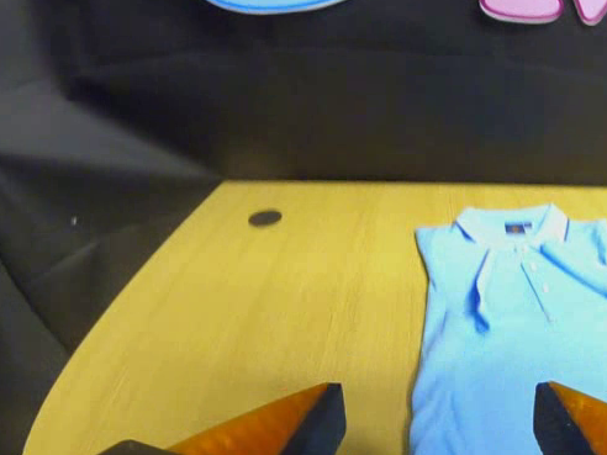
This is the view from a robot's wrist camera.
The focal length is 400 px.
Any idea how far the surface at (412, 52) is from the surface at (154, 131)? Measure in cm.
around 44.9 cm
What's the camera's distance to the surface at (353, 225)? Measure in cm.
around 55.0 cm
Let me know the depth of the surface at (412, 52). Measure in cm.
around 47.4 cm
Seen from the camera, which is farther off, the surface at (278, 366) or the surface at (205, 122)?
the surface at (205, 122)
Next, the distance between the surface at (278, 366) and the surface at (371, 179). Measure in cm.
around 41.3 cm
Tell me the distance from the viewpoint to the surface at (290, 143). Measure in cm.
around 64.1 cm
Report the depth value at the surface at (154, 131). Measure in cm.
around 65.0 cm
